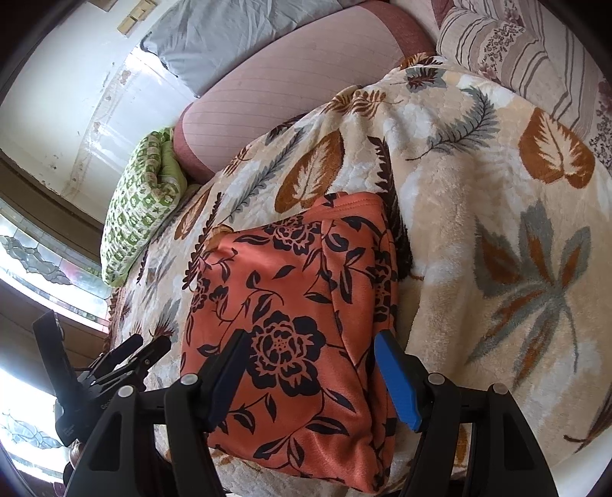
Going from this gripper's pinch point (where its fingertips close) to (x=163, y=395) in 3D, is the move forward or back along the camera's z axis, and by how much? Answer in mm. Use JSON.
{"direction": "back", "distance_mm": 61}

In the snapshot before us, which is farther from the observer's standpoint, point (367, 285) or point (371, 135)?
point (371, 135)

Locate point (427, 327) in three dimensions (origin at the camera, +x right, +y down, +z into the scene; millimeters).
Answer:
(76, 38, 136)

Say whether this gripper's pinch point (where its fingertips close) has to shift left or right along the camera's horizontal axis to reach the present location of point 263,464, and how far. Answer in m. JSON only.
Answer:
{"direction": "left", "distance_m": 0.036}

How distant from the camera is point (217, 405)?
72 millimetres

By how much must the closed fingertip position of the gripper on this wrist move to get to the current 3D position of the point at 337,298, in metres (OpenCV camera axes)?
(0.019, -0.015, 0.042)

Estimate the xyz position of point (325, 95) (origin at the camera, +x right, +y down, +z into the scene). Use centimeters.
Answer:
(3.8, -41.8, 45.2)

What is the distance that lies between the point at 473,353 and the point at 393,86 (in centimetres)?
46.2

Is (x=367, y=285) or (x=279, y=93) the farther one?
(x=279, y=93)

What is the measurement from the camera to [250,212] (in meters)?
0.39

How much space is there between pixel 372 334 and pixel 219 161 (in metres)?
0.63

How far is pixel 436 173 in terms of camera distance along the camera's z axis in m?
0.17

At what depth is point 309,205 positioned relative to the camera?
1.041 feet

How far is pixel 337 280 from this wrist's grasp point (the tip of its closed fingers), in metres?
0.06

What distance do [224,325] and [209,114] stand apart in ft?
1.92

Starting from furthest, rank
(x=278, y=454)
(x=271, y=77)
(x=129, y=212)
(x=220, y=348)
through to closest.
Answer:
(x=129, y=212) → (x=271, y=77) → (x=220, y=348) → (x=278, y=454)

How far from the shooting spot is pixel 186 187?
2.068 feet

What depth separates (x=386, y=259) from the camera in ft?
0.63

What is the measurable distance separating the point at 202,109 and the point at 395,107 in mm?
525

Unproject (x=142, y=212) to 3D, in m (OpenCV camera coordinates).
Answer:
(-0.491, -0.166, 0.544)

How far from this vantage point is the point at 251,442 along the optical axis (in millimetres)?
139

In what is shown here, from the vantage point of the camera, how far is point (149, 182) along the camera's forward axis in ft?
1.71

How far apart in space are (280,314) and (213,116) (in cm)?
59.5

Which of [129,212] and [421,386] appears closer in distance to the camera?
[421,386]

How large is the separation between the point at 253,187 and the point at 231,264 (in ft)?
0.67

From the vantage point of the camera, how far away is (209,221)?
46.3cm

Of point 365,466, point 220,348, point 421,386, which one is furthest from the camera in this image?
point 220,348
